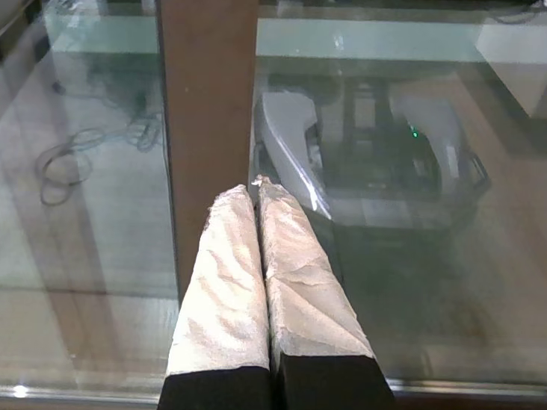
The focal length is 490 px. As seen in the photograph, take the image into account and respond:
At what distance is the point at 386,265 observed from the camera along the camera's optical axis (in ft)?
2.327

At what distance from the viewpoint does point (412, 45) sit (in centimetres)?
47.4

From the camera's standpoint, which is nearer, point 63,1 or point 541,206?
point 63,1

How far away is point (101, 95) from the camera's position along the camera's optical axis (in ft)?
1.498

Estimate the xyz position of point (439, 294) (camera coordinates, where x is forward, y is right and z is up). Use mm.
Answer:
(771, 249, -138)

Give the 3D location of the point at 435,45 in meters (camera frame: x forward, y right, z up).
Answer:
(0.479, 0.148, 0.147)

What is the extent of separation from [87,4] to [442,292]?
0.630m

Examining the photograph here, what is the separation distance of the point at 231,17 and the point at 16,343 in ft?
2.237

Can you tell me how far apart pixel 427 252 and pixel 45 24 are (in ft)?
1.803

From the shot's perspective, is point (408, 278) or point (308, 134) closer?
point (308, 134)

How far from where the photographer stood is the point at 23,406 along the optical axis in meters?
0.863

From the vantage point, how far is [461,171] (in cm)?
59.6

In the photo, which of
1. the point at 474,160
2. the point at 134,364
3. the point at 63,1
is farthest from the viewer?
the point at 134,364

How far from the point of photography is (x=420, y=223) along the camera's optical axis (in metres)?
0.654

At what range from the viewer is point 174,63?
0.403m

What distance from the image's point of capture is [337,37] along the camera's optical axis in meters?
0.458

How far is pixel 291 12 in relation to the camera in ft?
1.419

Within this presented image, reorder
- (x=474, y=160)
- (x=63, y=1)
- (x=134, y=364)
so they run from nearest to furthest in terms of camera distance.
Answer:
1. (x=63, y=1)
2. (x=474, y=160)
3. (x=134, y=364)

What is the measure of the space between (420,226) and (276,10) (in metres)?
0.354

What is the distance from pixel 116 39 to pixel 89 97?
70mm

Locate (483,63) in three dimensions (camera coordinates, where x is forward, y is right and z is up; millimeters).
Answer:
(499, 199, 135)

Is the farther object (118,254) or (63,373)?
(63,373)

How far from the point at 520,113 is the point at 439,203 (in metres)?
0.136
